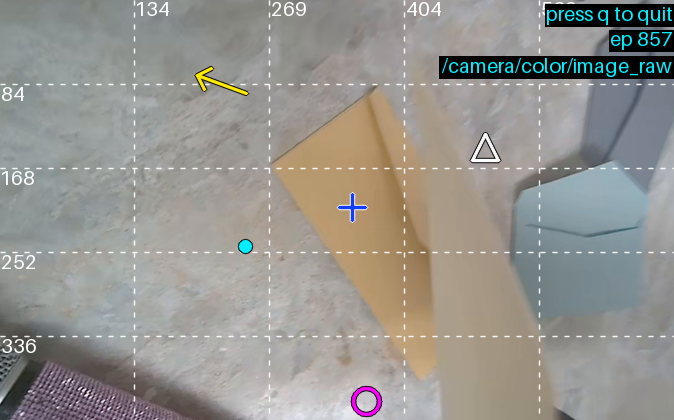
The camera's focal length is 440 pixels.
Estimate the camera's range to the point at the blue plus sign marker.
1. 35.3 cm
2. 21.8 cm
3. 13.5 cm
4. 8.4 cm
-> 1.
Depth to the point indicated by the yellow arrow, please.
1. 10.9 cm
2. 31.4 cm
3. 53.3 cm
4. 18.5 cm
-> 2.
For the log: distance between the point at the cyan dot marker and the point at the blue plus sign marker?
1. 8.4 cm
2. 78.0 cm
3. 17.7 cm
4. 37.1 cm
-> 1.
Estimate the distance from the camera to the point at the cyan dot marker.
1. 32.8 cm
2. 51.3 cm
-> 1.
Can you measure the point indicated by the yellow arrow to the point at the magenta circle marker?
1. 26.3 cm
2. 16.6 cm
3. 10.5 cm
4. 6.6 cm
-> 1.
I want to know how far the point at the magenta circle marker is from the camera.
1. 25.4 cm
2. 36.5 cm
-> 2.
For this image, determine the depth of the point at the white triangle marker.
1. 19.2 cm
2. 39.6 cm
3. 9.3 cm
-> 2.
